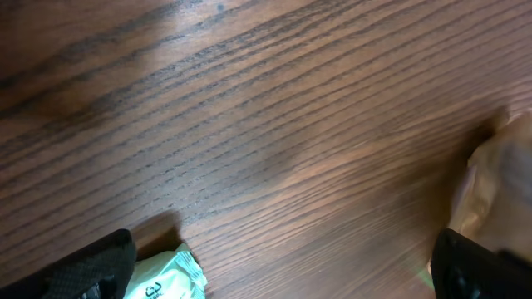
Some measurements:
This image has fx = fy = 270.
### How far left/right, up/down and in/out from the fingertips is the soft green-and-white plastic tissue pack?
About 2.0 in to the left, 1.9 in down and 0.9 in forward.

